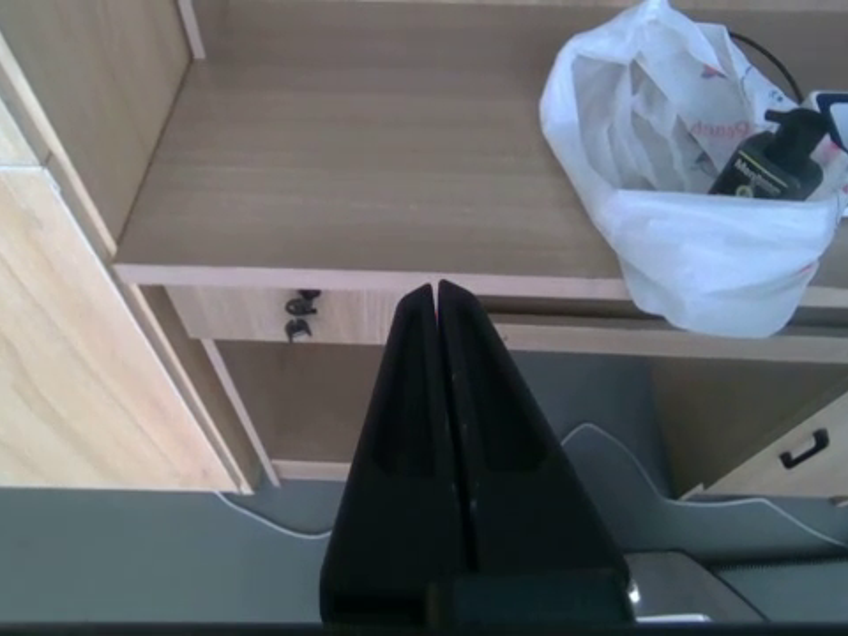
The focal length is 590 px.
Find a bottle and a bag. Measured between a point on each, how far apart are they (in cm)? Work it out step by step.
Bottle: pixel (772, 170), depth ≈ 48.7 cm
Bag: pixel (658, 96), depth ≈ 66.0 cm
Gap in the image plane ≈ 13.1 cm
Depth gap = 66.0 - 48.7 = 17.3 cm
Straight-line distance = sqrt(gap in the image plane^2 + depth gap^2) = sqrt(13.1^2 + 17.3^2) = 21.7 cm
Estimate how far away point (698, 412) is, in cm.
107.7
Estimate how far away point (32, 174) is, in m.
0.47
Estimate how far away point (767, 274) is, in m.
0.47
